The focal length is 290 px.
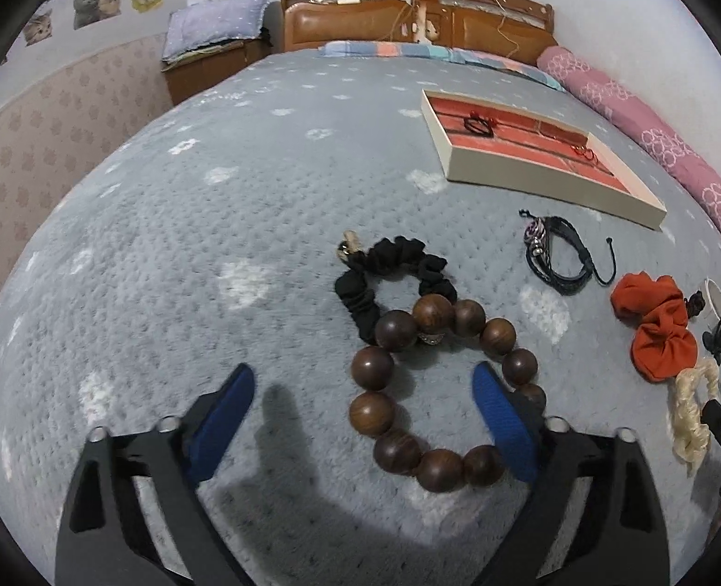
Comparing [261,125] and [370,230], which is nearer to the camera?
[370,230]

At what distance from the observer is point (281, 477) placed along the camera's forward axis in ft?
0.33

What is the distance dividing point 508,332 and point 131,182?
0.43 m

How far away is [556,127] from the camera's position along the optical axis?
0.35 metres

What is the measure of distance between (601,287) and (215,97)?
83.7 cm

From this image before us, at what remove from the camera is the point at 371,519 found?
0.294 feet

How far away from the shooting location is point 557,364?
13.2cm

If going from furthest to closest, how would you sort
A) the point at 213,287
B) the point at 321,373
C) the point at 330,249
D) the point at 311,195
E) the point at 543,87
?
1. the point at 543,87
2. the point at 311,195
3. the point at 330,249
4. the point at 213,287
5. the point at 321,373

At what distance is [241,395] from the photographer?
0.314 ft

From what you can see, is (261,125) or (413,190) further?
(261,125)

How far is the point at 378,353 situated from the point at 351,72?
2.770 feet

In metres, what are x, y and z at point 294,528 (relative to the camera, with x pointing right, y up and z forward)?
(-0.027, -0.096, 0.084)

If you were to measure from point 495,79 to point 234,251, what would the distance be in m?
1.17

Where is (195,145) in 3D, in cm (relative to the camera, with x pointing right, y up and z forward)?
(-23.3, 20.6, 31.4)

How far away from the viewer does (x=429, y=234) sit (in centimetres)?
19.4

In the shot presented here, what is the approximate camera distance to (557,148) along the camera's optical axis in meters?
0.33

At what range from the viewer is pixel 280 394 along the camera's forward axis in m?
0.12

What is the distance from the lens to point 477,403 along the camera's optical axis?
10.8 cm

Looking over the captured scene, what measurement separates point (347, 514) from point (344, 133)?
35.8cm

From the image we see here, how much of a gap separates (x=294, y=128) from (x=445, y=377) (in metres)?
0.35

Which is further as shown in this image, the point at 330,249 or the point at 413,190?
the point at 413,190

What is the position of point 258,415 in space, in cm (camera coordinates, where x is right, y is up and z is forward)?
(-4.6, -5.6, 11.6)

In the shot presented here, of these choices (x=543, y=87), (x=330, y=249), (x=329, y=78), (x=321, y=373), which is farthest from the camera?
(x=543, y=87)
